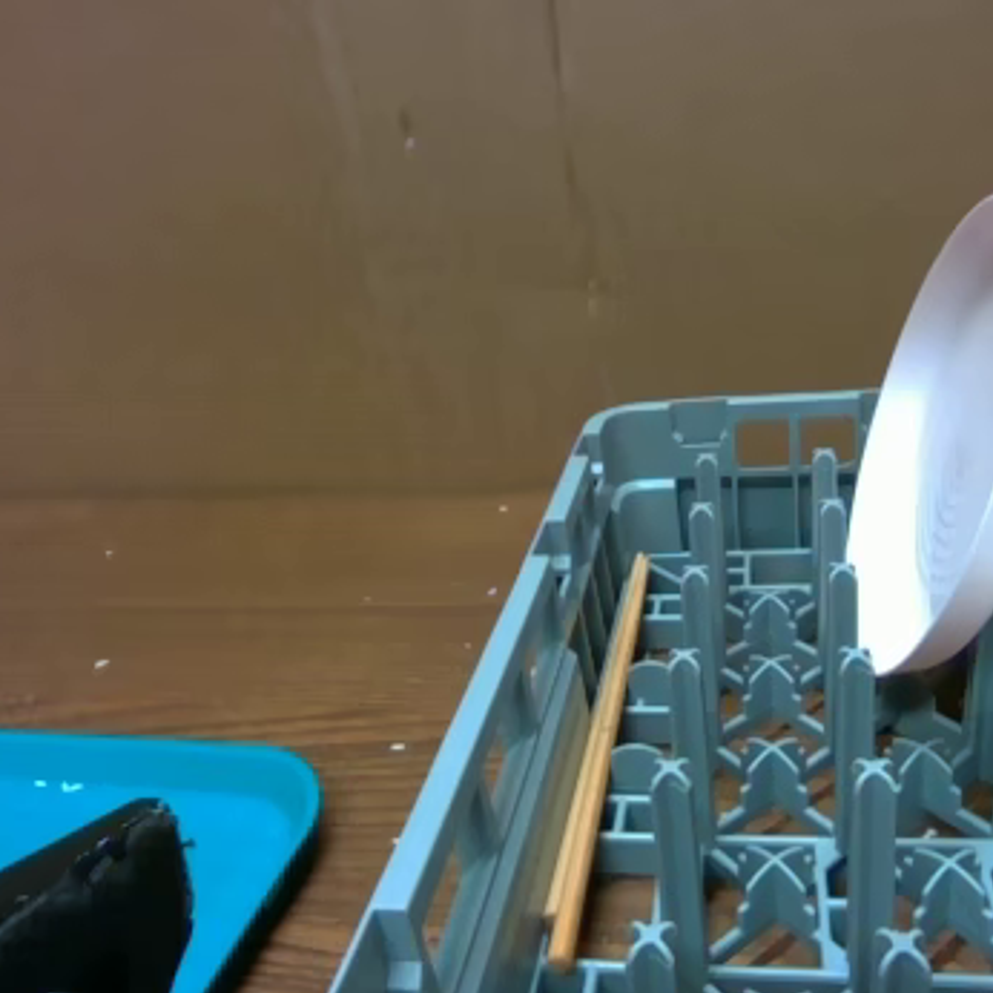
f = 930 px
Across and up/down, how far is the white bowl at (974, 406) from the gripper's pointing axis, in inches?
The in-plane displacement from the gripper axis to the white bowl at (974, 406) amounts to 5.5 in right and 1.8 in down.
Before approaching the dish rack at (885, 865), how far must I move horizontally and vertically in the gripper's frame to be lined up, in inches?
In the gripper's frame, pointing the fingers straight at the dish rack at (885, 865) calls for a shift of 2.7 in right and 4.6 in down.
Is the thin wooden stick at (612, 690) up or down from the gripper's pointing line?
In gripper coordinates, the vertical direction toward the thin wooden stick at (612, 690) is down.
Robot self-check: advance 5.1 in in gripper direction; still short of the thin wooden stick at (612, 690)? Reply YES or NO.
YES
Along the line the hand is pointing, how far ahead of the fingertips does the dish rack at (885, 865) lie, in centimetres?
11.3 cm or so.
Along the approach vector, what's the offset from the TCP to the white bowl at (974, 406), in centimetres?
About 29.3 cm.
